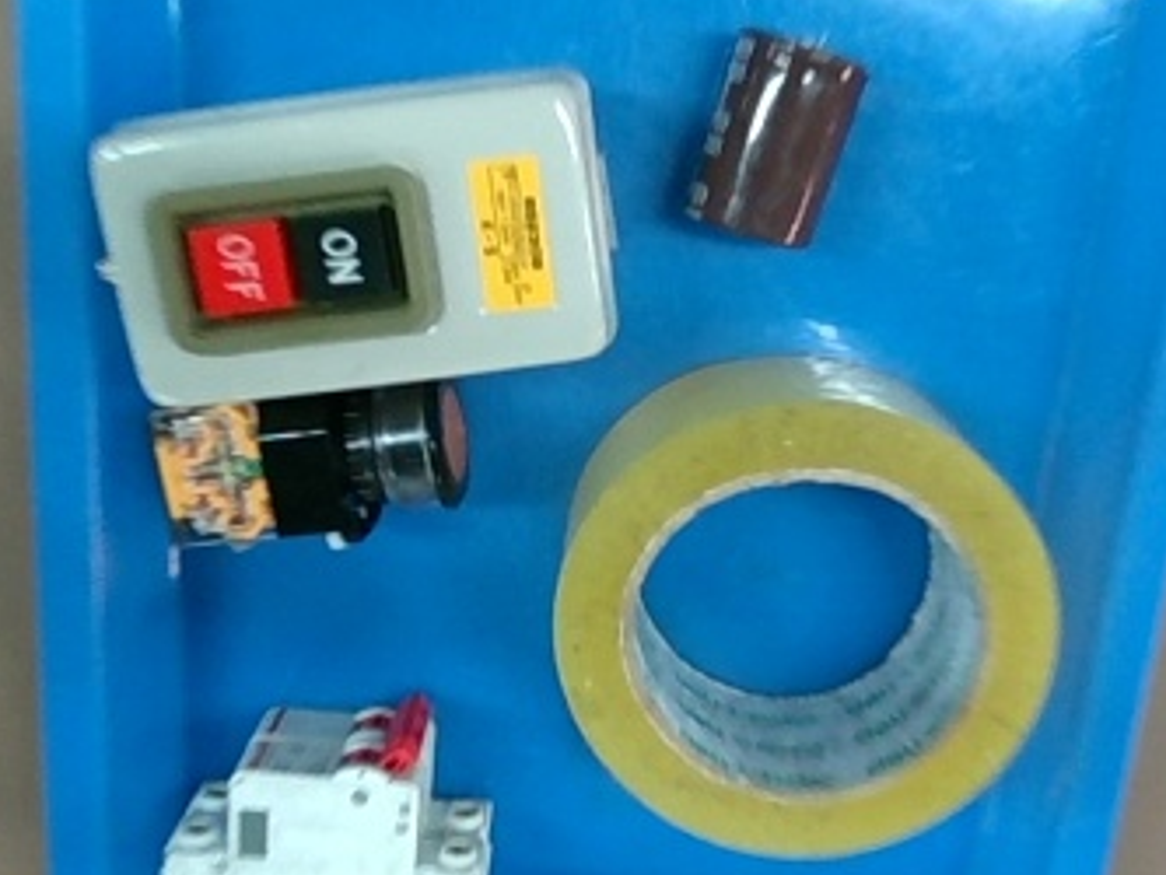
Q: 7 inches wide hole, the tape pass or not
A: Yes.
